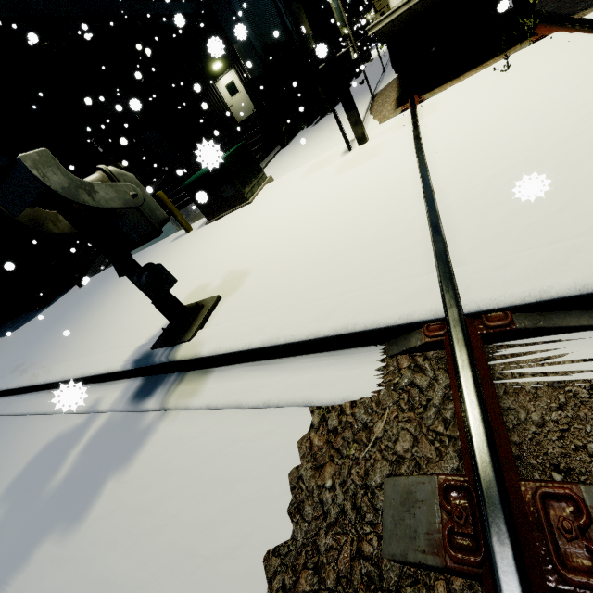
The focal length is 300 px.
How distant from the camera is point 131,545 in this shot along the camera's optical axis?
1.96 meters

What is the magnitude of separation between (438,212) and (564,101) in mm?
1804

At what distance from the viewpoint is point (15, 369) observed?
655 cm

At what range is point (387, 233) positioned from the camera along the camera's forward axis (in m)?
2.66

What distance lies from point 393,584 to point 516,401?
0.91 metres

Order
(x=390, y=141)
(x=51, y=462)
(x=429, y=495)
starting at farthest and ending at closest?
(x=390, y=141) > (x=51, y=462) > (x=429, y=495)

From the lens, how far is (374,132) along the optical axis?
548 centimetres

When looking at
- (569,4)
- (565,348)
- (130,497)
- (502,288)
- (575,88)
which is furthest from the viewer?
(569,4)

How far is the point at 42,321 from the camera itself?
994 centimetres

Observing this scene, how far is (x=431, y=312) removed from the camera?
171 centimetres

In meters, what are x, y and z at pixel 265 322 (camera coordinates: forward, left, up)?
(2.54, 0.27, -0.23)

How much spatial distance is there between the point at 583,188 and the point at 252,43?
19812 millimetres

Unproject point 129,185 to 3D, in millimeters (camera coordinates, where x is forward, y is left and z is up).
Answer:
(2768, 1561, 1034)

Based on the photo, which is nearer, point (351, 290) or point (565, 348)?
point (565, 348)

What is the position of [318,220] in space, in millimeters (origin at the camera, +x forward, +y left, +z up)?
(3730, -274, 962)

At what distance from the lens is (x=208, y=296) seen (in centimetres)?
375

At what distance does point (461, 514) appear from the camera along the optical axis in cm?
105

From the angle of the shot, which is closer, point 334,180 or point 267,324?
point 267,324

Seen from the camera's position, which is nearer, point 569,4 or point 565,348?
point 565,348

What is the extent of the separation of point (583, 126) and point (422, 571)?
3.17 meters

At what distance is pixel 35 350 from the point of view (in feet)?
22.6

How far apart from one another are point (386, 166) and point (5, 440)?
6.84m

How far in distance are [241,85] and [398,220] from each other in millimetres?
19630
